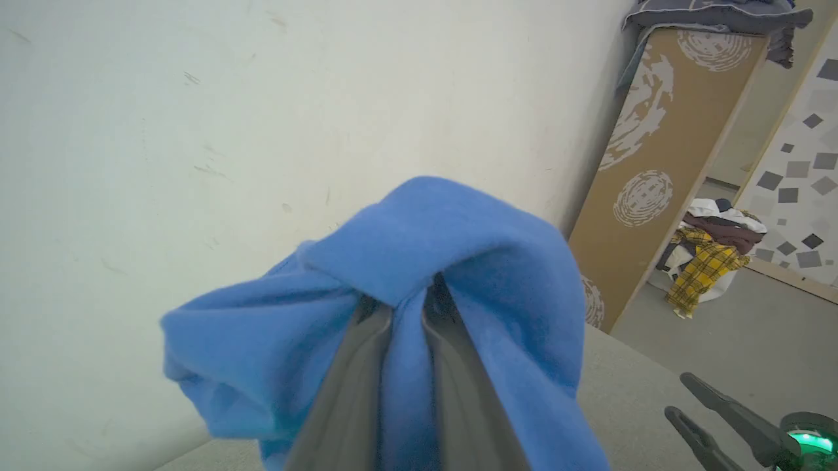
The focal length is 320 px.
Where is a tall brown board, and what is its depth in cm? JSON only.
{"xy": [655, 163], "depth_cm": 85.9}
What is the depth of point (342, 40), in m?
0.382
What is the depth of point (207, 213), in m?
0.373
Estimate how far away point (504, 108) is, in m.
0.641
